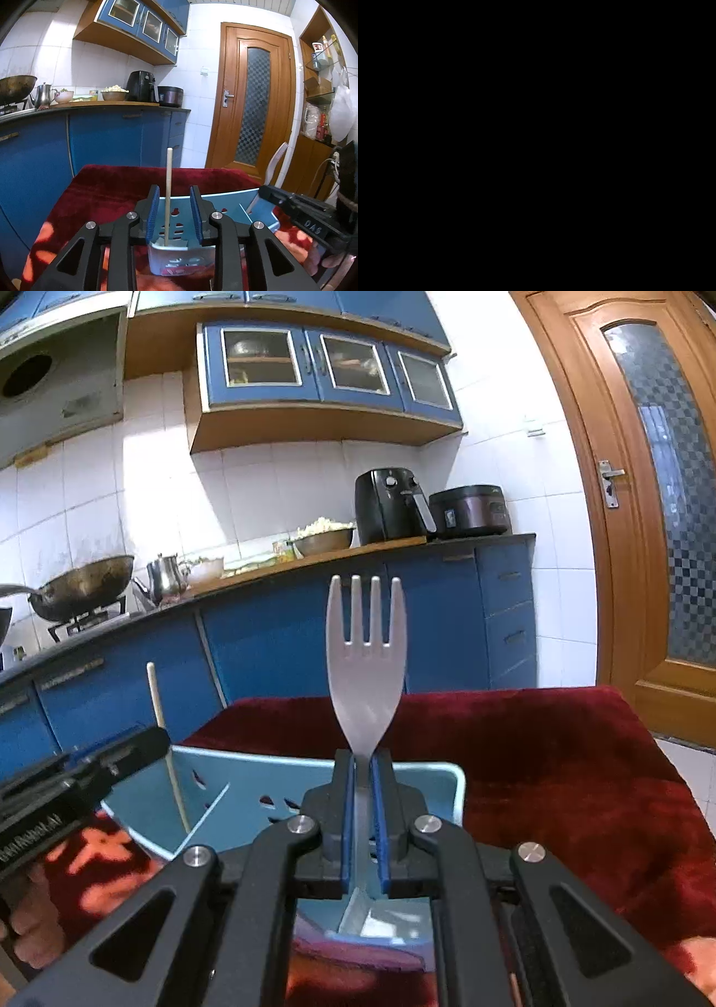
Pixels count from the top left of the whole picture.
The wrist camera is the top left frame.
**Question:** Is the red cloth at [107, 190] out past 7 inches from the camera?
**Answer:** yes

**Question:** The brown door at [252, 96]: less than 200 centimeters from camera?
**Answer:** yes

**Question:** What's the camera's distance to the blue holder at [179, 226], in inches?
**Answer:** I'd estimate 6.5 inches.

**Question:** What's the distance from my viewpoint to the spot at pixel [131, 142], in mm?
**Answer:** 761 millimeters or so.

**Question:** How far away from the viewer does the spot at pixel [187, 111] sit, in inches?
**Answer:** About 56.2 inches from the camera.

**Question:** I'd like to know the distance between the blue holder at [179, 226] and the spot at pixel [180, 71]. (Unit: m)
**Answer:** My estimate is 1.574 meters.

